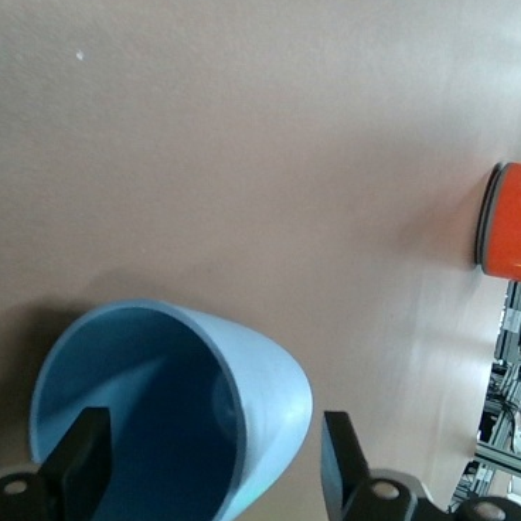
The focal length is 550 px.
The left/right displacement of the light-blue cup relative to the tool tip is 0.8 centimetres left.
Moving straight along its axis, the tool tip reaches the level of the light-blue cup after 8.6 centimetres.
